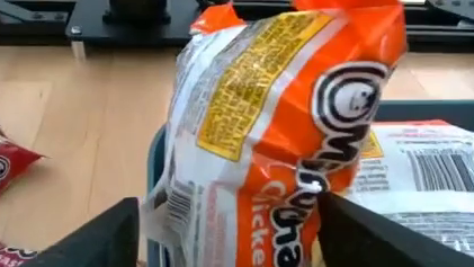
Please say distance from gripper finger tip until the orange Maruchan chicken packet near (x=282, y=145). (in cm) Format: JSON
Answer: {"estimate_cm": 3.7}
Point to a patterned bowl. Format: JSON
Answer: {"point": null}
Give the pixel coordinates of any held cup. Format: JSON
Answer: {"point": null}
